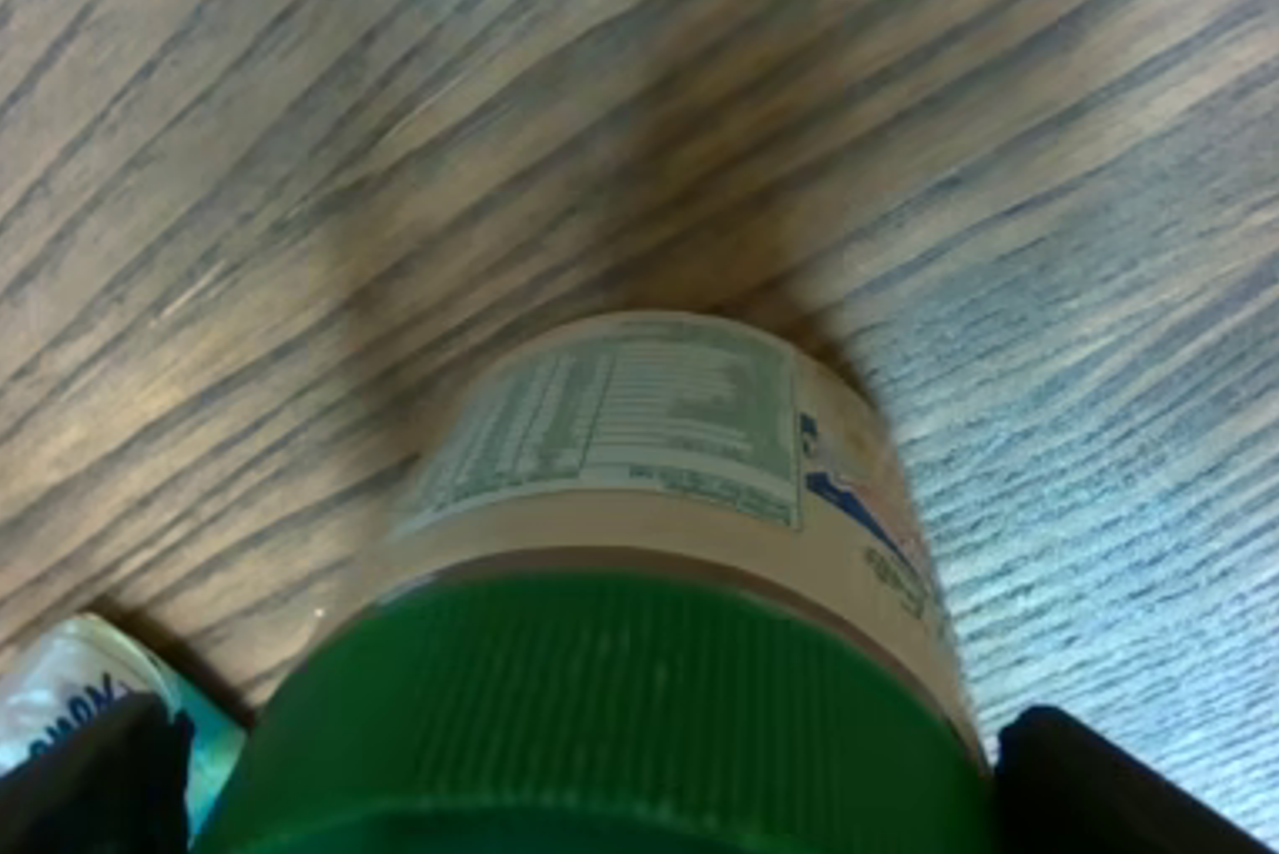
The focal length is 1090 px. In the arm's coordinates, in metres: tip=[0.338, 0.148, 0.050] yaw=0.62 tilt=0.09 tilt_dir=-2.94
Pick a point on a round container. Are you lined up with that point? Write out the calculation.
Round container: at (611, 755)
Where the gripper would land: (656, 456)
Offset right in the picture ≈ 0.002 m
Offset up in the picture ≈ 0.022 m, after correcting for the viewing angle (in raw pixels, the point is below the landing spot)
Picture right, in the arm's axes = (cos(yaw), sin(yaw)) = (cos(0.62), sin(0.62)) = (0.814, 0.581)
Picture up, in the arm's axes = (-sin(yaw), cos(yaw)) = (-0.581, 0.814)
Move = offset right × picture right + offset up × picture up = 0.002 × (0.814, 0.581) + 0.022 × (-0.581, 0.814) = (-0.011, 0.019) m
Target = tip + move = (0.338, 0.148) + (-0.011, 0.019) = (0.327, 0.167) m
Length of the move = √((-0.011)² + 0.019²) = 0.022 m
Lined up (within 0.02 m)? 0.022 ≥ 0.02, so no
